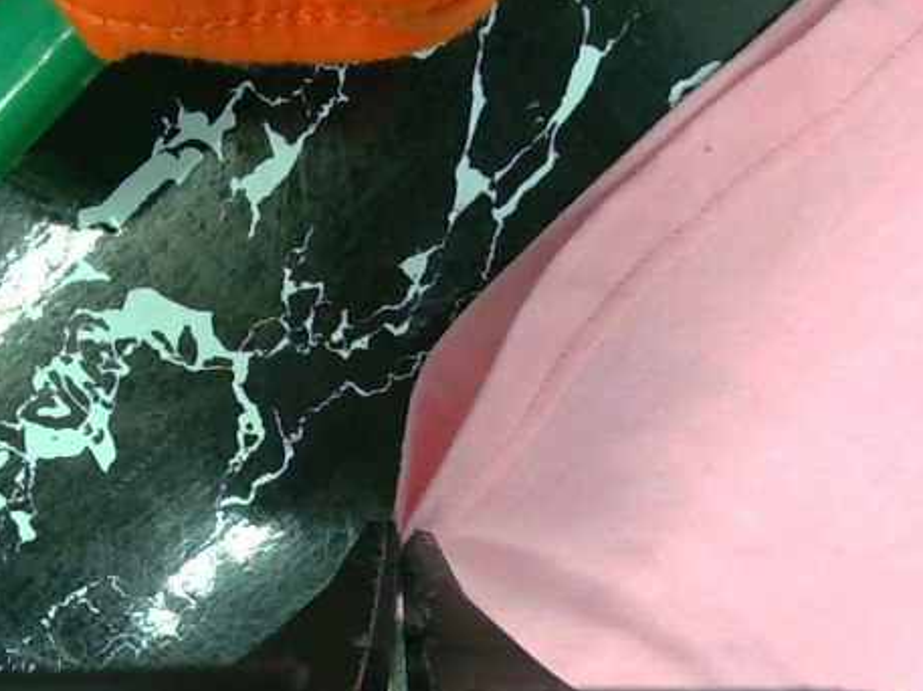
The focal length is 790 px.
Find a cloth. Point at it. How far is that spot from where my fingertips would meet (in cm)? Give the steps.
Where the fingertips would meet: at (402, 556), depth ~ 14.9 cm
Cloth: at (200, 11), depth ~ 9.3 cm
Forward = object depth - fingertip depth = 9.3 - 14.9 = -5.6 cm
Right of the fingertips ~ -2.3 cm
Down from the fingertips ~ -7.2 cm
Distance = sqrt(forward**2 + right**2 + down**2) = sqrt((-5.6)**2 + (-2.3)**2 + (-7.2)**2) = 9.4 cm
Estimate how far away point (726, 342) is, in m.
0.182
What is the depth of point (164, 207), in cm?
16.2
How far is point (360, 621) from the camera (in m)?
0.101
